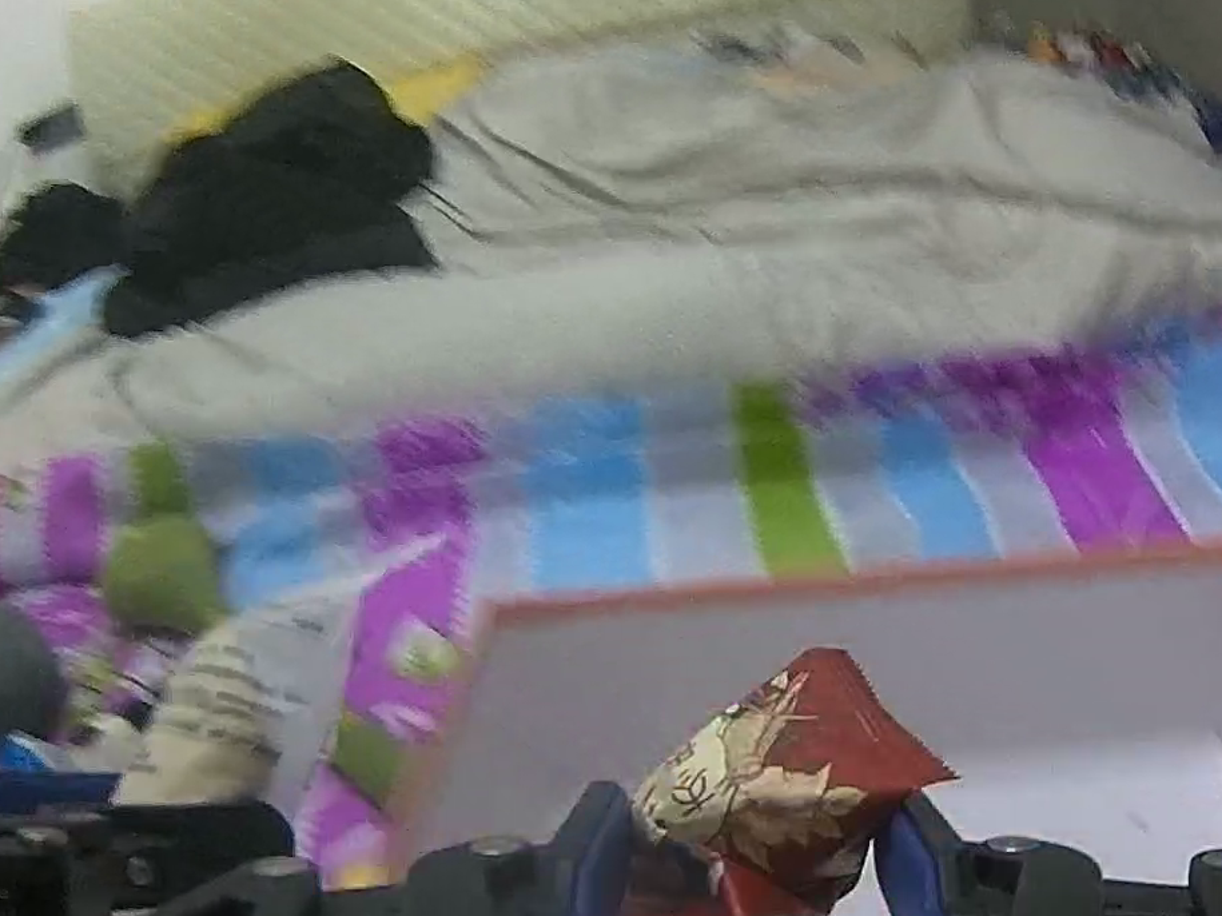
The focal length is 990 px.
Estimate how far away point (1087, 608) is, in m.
0.397
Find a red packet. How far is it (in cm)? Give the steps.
Position in the image: (763, 816)
Edges: (688, 740), (832, 904)
Apparent size = √((832 - 688)² + (904 - 740)²) = 218 px
Physical size ≈ 3.5 cm
Depth = focal length × physical size / apparent size = 990 × 3.5 / 218 = 15.9 cm
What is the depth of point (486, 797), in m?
0.389
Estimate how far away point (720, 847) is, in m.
0.147
